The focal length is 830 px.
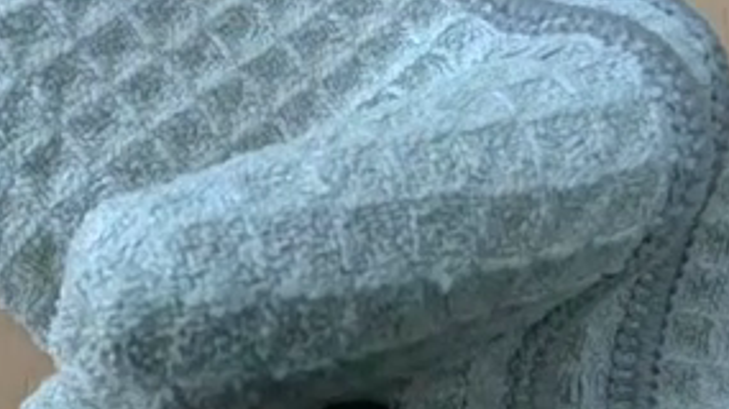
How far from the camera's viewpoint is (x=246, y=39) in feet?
0.357

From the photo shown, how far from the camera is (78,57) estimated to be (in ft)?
0.335

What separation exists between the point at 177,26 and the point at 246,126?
15 millimetres

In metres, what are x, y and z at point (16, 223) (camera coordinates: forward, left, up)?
(0.096, 0.042, -0.002)

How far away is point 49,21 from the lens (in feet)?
0.335

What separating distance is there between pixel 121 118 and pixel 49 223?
0.052 feet

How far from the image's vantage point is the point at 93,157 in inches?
3.93

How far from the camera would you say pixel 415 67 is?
0.112m

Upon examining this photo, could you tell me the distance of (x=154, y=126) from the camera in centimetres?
10.3

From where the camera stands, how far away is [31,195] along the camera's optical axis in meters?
0.097

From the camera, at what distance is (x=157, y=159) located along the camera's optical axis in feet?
0.334

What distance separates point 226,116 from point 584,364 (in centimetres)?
5.6

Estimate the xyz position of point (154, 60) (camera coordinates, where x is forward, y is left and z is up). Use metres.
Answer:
(0.105, 0.027, 0.018)

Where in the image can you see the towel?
(318,366)
